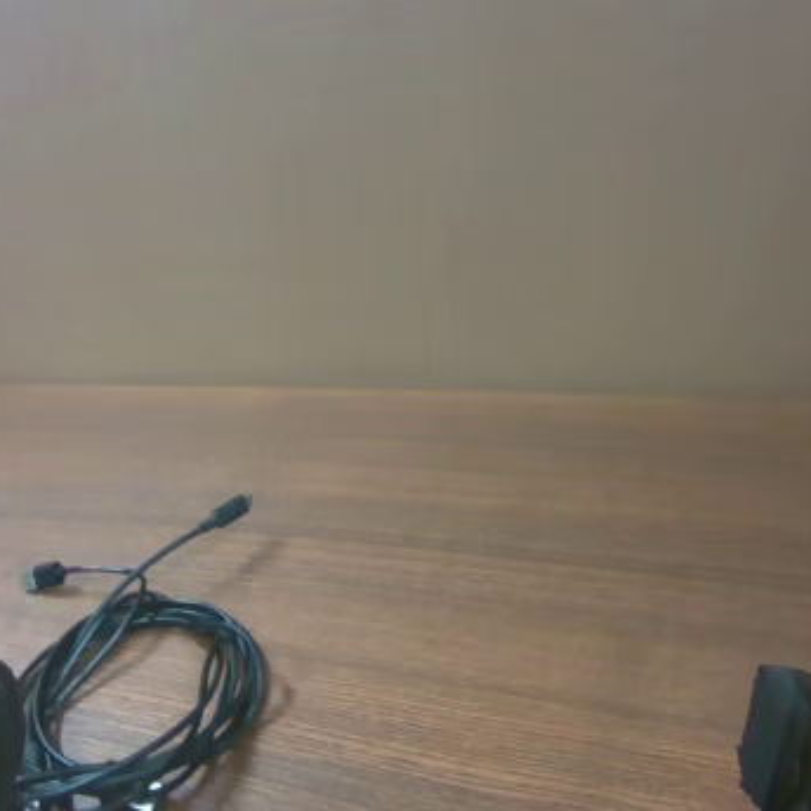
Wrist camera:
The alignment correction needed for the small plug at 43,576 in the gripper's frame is 21.1 cm to the left and 20.0 cm down.
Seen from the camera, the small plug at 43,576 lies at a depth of 45.2 cm.
